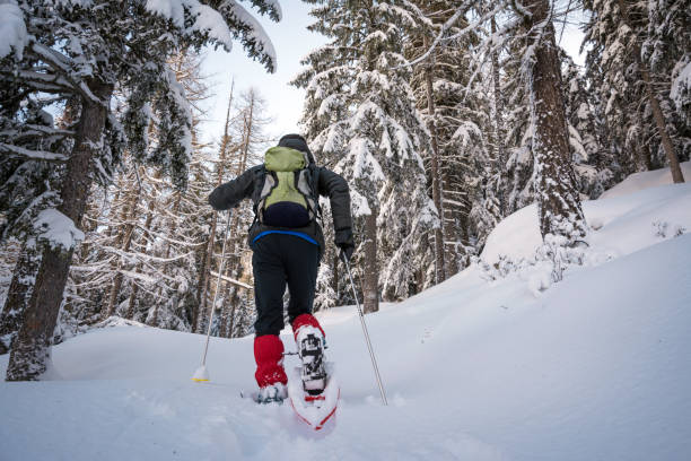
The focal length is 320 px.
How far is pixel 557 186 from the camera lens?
16.7 ft

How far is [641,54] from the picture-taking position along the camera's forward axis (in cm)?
1202

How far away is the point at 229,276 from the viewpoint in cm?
1845

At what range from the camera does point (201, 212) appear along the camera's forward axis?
15.7 metres

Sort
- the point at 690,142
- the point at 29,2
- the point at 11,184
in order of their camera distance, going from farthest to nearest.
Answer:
the point at 690,142
the point at 11,184
the point at 29,2

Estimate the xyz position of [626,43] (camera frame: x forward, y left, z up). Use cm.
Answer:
(1417, -1225, 816)

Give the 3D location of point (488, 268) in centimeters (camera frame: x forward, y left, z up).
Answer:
(562, -247, -66)

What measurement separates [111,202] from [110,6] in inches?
357

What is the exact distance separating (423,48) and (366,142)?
19.7 ft

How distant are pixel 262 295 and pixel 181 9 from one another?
3993 millimetres

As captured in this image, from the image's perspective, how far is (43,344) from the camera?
4.21 m

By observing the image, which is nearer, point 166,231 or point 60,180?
point 60,180

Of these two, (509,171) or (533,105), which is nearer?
(533,105)

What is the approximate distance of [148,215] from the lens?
13539 millimetres

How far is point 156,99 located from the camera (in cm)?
580

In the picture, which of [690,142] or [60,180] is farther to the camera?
[690,142]

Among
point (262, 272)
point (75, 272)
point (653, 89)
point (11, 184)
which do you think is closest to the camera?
point (262, 272)

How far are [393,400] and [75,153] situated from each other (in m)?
5.29

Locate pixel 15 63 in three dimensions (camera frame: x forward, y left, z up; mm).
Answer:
(3355, 3415, 1722)

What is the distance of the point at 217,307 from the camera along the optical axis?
21453 millimetres

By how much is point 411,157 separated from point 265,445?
9.45m

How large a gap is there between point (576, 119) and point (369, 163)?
14.3 m

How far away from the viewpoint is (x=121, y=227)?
12781mm
